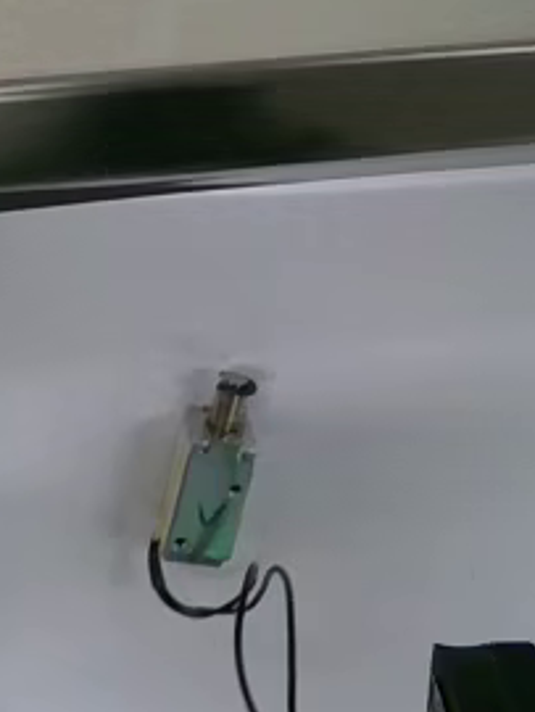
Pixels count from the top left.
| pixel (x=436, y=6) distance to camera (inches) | 5.6 |
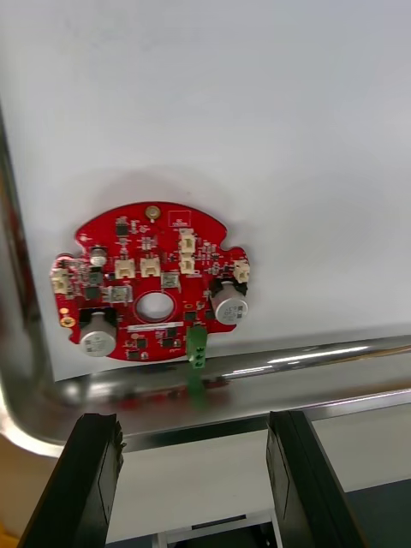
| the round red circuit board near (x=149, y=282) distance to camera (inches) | 6.2 |
